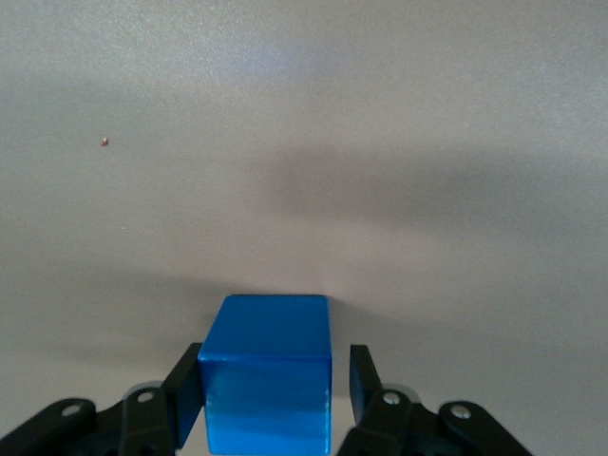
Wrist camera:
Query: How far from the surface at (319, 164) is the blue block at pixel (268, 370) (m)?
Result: about 0.087m
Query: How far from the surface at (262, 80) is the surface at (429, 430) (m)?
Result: about 0.139m
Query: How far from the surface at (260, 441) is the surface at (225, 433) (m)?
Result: about 0.014m
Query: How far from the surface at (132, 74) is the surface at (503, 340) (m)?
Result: about 0.213m
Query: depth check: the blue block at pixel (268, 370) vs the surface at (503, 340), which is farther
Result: the surface at (503, 340)
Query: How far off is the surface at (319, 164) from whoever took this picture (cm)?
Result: about 16.1cm
